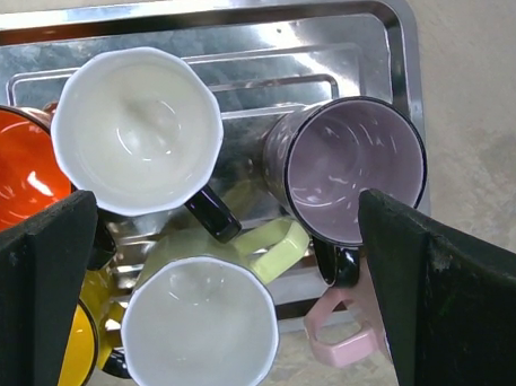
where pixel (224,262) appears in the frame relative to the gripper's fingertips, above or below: below
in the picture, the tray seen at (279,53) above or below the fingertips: above
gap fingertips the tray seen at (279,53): 21.5 cm
